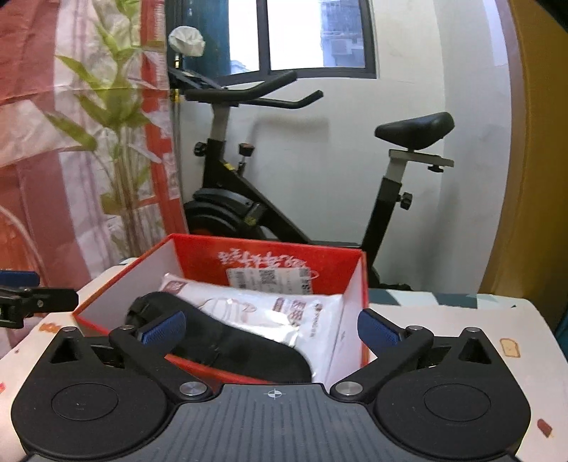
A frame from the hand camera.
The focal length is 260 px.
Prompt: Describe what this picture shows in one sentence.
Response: A black gripper with blue-tipped fingers is in front of an open red box holding a white plastic pack and a black item, with an exercise bike and a window behind it.

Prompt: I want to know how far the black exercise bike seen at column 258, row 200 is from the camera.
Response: I'd say 34.8 inches.

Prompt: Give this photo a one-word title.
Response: Unpacking

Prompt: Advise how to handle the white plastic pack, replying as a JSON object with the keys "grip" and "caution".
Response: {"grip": "Pinch a loose fold of the plastic gently and lift it straight up out of the box.", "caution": "Avoid squeezing hard or dragging it against the box edges, as the thin plastic could tear."}

